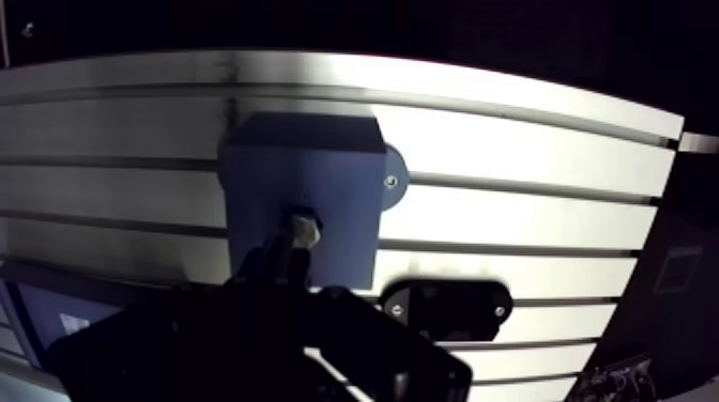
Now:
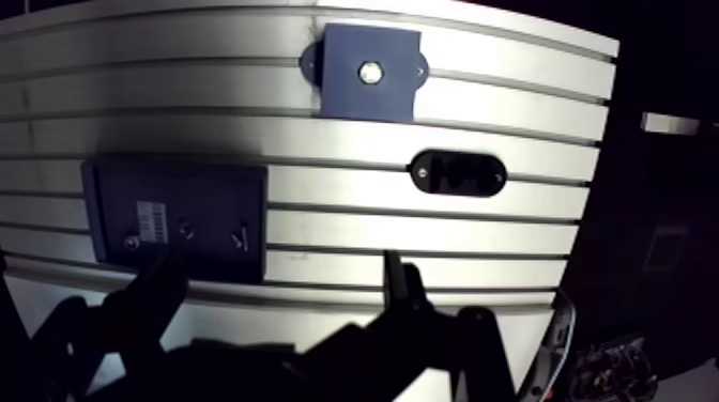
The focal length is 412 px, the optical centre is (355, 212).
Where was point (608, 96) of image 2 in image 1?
[659, 193]
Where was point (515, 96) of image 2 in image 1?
[532, 205]
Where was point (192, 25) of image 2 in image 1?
[78, 113]
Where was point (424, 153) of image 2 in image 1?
[400, 285]
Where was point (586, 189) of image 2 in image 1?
[613, 305]
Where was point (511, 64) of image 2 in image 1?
[532, 161]
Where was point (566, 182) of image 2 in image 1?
[589, 300]
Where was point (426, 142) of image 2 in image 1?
[403, 270]
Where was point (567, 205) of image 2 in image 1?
[587, 325]
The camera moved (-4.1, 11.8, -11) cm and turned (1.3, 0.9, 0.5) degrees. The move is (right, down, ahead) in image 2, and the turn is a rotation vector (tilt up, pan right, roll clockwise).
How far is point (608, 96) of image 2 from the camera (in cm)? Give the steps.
Same point in image 1: (659, 193)
Lens distortion: too large to triangulate
Depth by eye ≈ 38.1 cm
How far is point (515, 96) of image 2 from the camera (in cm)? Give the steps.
Same point in image 1: (532, 205)
Lens distortion: too large to triangulate
Depth by eye ≈ 38.3 cm
